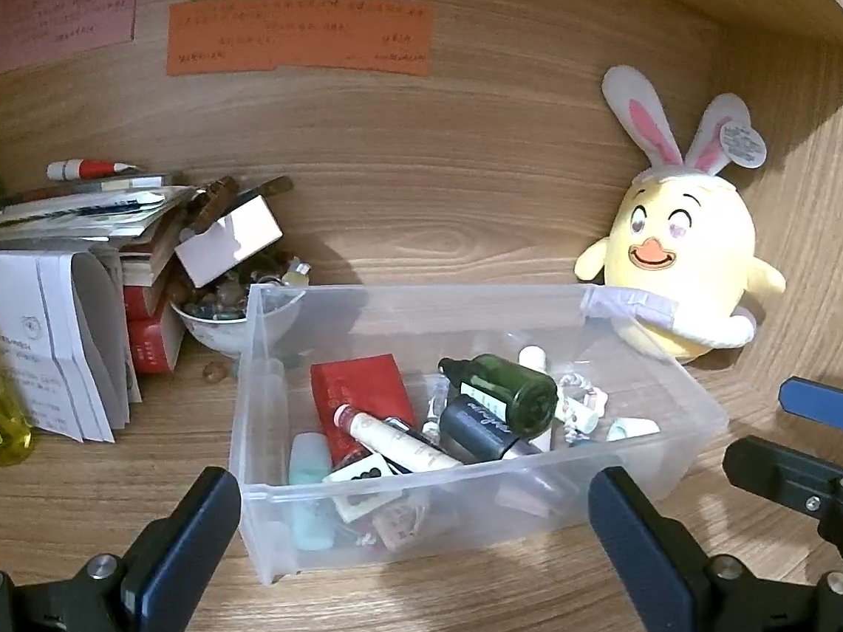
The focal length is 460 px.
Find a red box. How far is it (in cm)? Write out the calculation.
Pixel: (368, 384)
Endpoints: (318, 417), (405, 389)
Span in pixels = √((405 − 318)² + (417 − 389)²) = 91 px
Real span ≈ 5.7 cm
Depth = focal length × real span ÷ span in pixels = 460 × 5.7 ÷ 91 = 28.8 cm
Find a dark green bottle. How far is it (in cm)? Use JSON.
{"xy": [524, 397], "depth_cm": 25.4}
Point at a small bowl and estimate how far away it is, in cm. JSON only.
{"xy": [224, 337], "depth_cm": 29.5}
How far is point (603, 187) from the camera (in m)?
0.42
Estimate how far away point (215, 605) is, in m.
0.18
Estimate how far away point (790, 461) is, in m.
0.11
